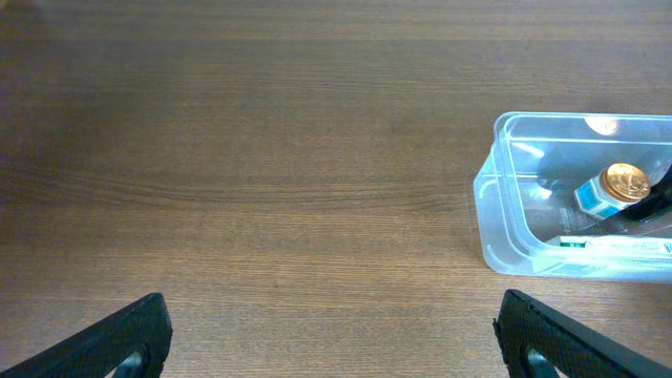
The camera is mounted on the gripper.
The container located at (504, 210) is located 23 centimetres from the end effector's fingertips.
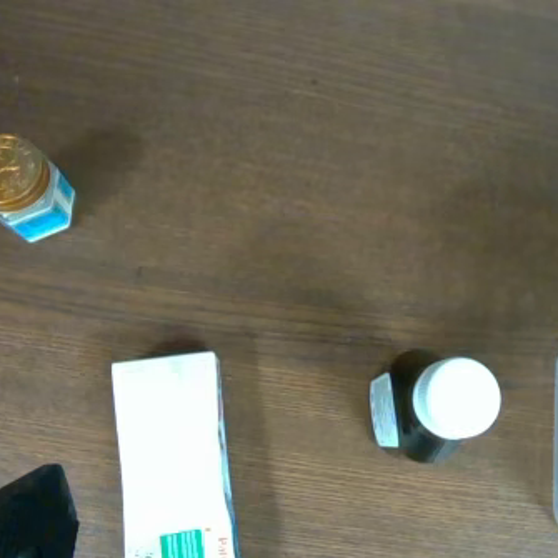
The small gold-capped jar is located 25 centimetres from the end effector's fingertips.
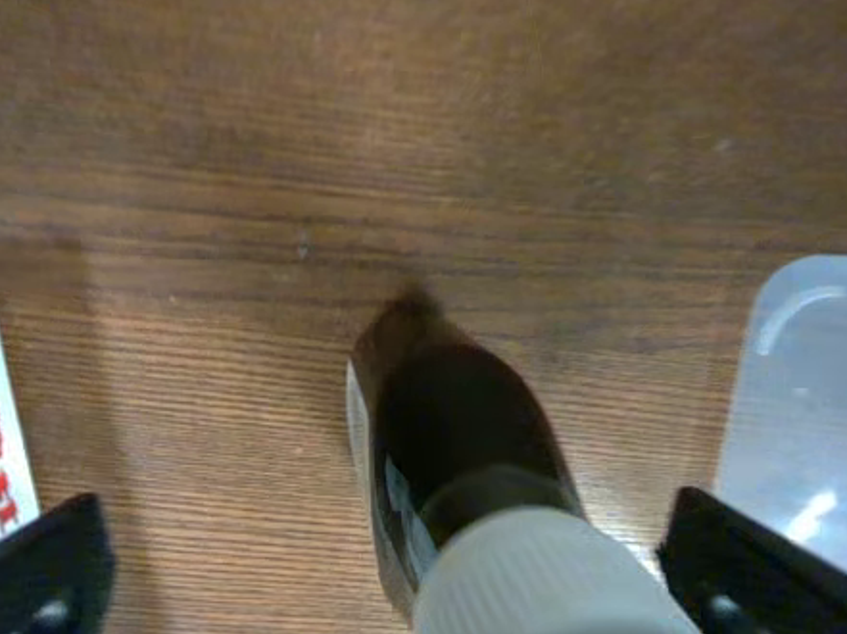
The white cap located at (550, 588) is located 4 centimetres from the end effector's fingertips.
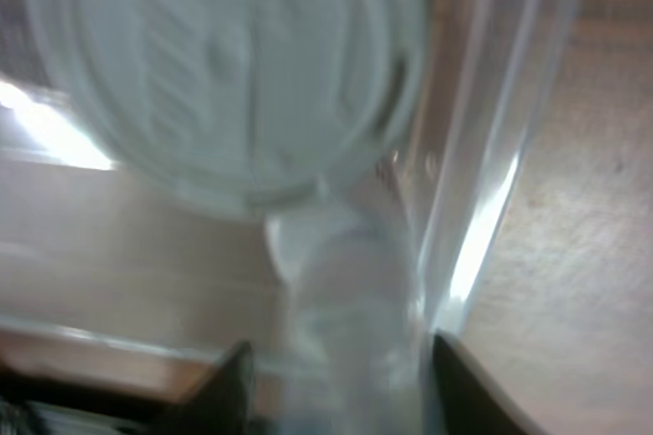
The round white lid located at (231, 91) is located 14 centimetres from the end effector's fingertips.
